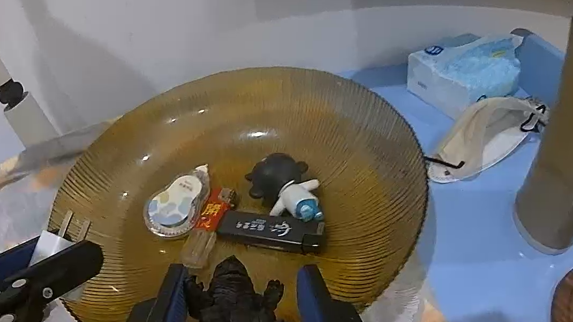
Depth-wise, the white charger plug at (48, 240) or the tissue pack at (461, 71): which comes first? The white charger plug, I think.
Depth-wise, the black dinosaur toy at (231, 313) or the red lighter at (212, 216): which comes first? The black dinosaur toy, I think.
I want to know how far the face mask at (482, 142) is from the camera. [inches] Roughly 9.6 in.
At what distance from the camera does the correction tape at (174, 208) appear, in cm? Roughly 27.4 cm from the viewpoint.
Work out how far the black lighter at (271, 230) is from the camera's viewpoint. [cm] 24.1 cm, roughly.
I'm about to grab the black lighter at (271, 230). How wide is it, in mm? That'd be about 24 mm.
